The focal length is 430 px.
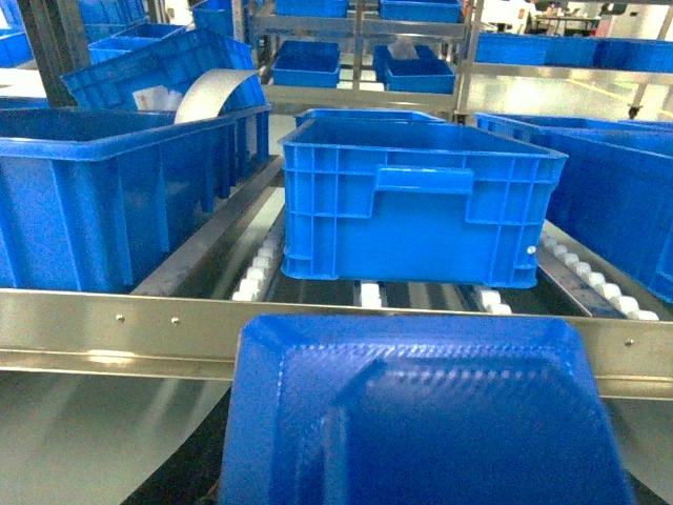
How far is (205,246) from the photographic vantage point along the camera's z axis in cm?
55.1

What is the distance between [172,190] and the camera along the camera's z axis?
553 mm

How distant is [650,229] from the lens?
0.53m

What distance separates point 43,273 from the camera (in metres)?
0.42

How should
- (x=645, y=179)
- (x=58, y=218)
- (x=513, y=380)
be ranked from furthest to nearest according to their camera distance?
(x=645, y=179) > (x=58, y=218) > (x=513, y=380)

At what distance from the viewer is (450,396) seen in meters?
0.07

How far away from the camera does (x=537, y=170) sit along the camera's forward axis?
0.45m

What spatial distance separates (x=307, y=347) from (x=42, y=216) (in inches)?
16.54

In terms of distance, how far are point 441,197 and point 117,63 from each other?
27.76 inches

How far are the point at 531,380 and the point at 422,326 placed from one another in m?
0.02

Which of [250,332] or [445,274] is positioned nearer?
[250,332]

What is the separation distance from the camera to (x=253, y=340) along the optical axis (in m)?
0.08

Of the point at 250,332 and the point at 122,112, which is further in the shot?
the point at 122,112

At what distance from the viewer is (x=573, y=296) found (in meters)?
0.47

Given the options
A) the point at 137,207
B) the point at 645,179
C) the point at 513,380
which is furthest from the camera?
the point at 645,179

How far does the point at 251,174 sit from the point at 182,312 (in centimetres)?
71.1

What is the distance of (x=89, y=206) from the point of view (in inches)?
15.38

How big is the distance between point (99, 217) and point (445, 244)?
0.36 m

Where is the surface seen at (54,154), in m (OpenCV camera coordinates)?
(-0.250, -0.094, 0.362)

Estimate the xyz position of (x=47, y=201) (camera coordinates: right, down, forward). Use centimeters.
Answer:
(-27.1, -5.7, 38.5)

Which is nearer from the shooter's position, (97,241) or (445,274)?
(97,241)

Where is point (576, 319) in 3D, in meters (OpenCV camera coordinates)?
(0.230, 0.056, 0.424)

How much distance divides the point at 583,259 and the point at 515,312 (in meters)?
0.28
